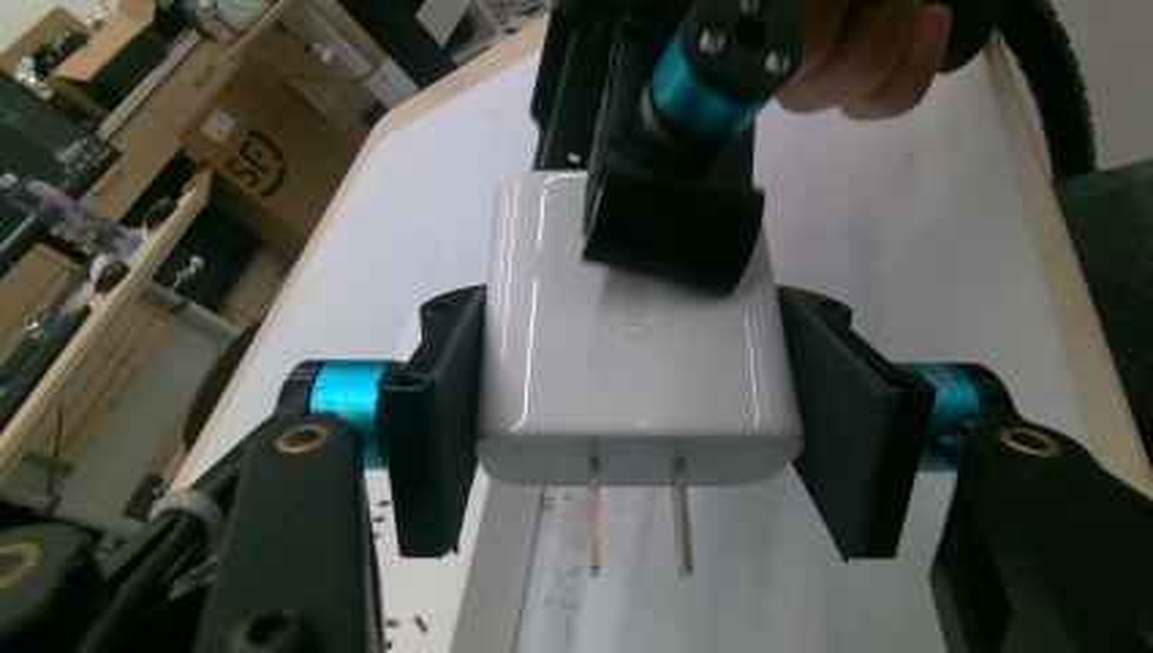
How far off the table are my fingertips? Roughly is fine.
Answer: 4 in
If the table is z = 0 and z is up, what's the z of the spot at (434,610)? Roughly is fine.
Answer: 1 in
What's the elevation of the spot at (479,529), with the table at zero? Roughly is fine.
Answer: 1 in
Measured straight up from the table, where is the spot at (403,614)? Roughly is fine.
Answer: 1 in
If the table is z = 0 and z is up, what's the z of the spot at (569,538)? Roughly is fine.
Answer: 0 in
